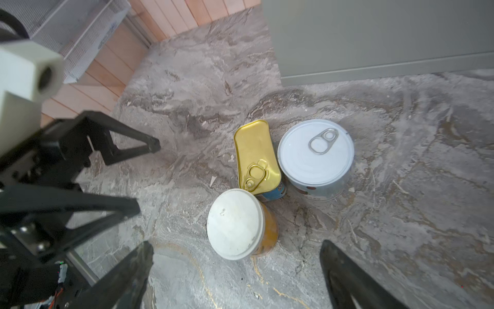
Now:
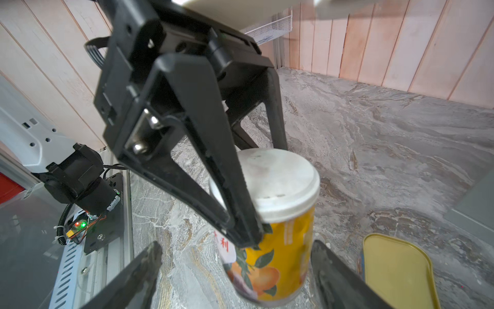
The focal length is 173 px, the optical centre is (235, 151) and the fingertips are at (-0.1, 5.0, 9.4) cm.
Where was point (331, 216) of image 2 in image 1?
[228, 137]
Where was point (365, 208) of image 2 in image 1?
[244, 114]
